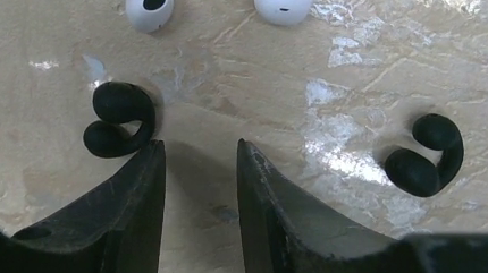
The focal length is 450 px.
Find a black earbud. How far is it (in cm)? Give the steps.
Location: (407, 169)
Endpoints: (404, 190), (454, 124)
Size in the image = sqrt((454 - 404)^2 + (190 - 124)^2) = 83 px
Real size ≈ 2.6 cm
Distance = focal length * real size / size in the image = 450 * 2.6 / 83 = 14.1 cm
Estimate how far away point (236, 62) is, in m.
0.149
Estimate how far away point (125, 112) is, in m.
0.149
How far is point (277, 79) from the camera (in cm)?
14.9
